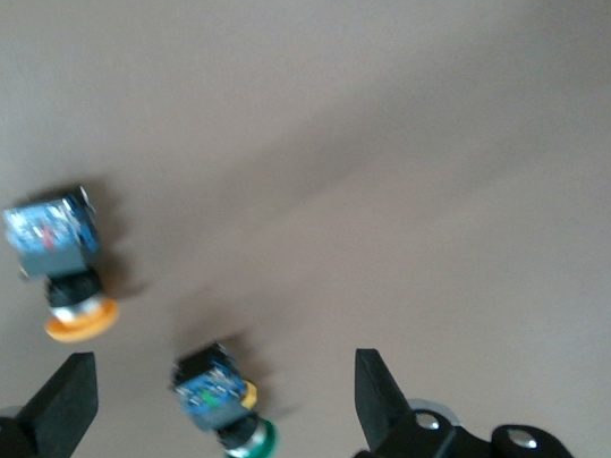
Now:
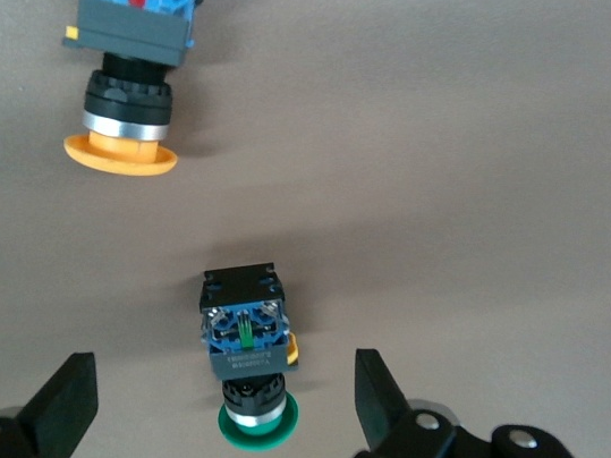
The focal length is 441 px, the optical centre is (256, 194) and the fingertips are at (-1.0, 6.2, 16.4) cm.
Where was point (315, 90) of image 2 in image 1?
[191, 227]
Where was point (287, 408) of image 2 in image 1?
[268, 434]
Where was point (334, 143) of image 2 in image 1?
[220, 253]
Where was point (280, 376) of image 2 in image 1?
[251, 416]
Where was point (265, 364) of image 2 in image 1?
[230, 413]
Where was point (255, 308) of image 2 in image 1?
[203, 380]
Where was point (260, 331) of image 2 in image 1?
[215, 393]
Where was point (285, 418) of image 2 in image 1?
[267, 443]
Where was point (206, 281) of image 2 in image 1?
[176, 369]
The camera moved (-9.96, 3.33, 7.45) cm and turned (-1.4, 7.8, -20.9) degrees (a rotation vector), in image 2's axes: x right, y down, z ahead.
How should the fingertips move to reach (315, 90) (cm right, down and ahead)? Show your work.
Match in image 1: (191, 227)
Lens distortion: small
With the camera's turn undone = (191, 227) rotated by (1.4, -7.8, 20.9) degrees = (124, 180)
Shift in x = 124 - 315 = -191 px
Pixels from centre = 124 - 256 = -132 px
Depth = (focal length * move right - pixels from centre * move ahead) / shift = (441 * (-9.96) - (-132) * 7.45) / (-191) = (-4392.36 - (-983.4)) / (-191) = -3408.96 / (-191) = 17.8 cm
Right of the camera = (x - centre x) * depth / focal length = (315 - 256) * 17.8 / 441 = 2.4 cm
Down from the camera = (y - centre y) * depth / focal length = (90 - 194) * 17.8 / 441 = -4.2 cm
Offset = (right, down, depth) - fingertips = (2.4, -4.2, 17.8) - (-1.0, 6.2, 16.4) = (3.4, -10.4, 1.4) cm
Between the fingers? no
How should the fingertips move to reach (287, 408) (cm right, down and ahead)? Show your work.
Match in image 1: (268, 434)
Lens distortion: small
With the camera's turn undone = (268, 434) rotated by (1.4, -7.8, 20.9) degrees = (124, 402)
Shift in x = 124 - 287 = -163 px
Pixels from centre = 124 - 256 = -132 px
Depth = (focal length * move right - pixels from centre * move ahead) / shift = (441 * (-9.96) - (-132) * 7.45) / (-163) = (-4392.36 - (-983.4)) / (-163) = -3408.96 / (-163) = 20.9 cm
Right of the camera: about 1.5 cm
Down from the camera: about 10.3 cm
Offset = (right, down, depth) - fingertips = (1.5, 10.3, 20.9) - (-1.0, 6.2, 16.4) = (2.5, 4.1, 4.5) cm
Between the fingers? no
